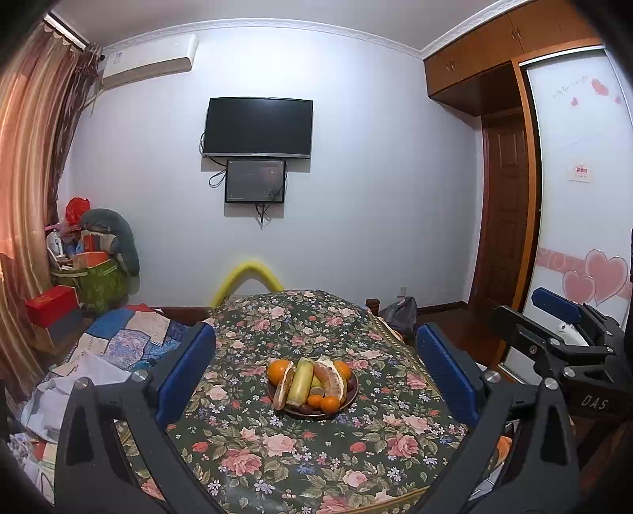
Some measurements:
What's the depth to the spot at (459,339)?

174.8 centimeters.

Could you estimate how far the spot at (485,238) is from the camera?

193.9 centimeters.

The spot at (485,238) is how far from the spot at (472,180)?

59.4 centimeters.

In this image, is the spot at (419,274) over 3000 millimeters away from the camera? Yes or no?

No.

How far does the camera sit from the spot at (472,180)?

198.0 centimeters.

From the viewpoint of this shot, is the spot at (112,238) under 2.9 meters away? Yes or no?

Yes.

